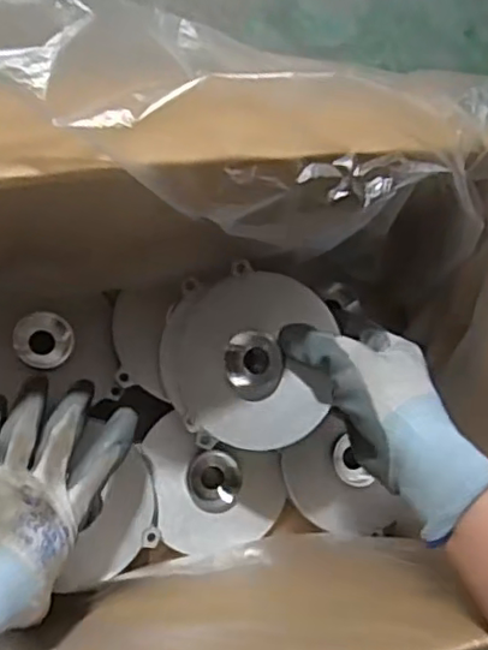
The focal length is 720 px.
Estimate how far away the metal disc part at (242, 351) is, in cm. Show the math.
Edges: (244, 260), (244, 450)
True size ≈ 12.3 cm
Size in the image = 450 − 260 = 190 px
Distance from the camera = focal length × true size ÷ size in the image = 720 × 12.3 ÷ 190 = 46.6 cm
